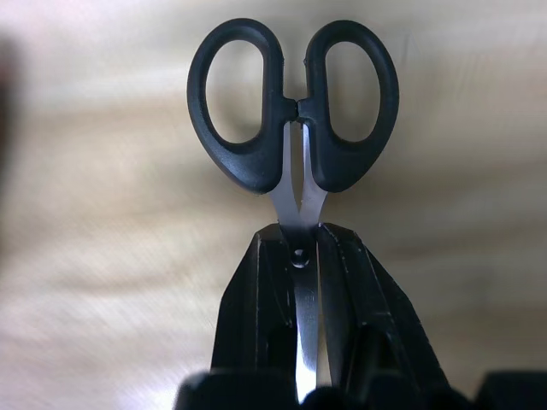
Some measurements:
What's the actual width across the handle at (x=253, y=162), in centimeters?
Approx. 2.6 centimeters.
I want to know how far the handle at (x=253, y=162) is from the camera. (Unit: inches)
Approx. 3.5 inches.
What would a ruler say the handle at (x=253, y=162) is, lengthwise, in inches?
Approx. 2.0 inches.
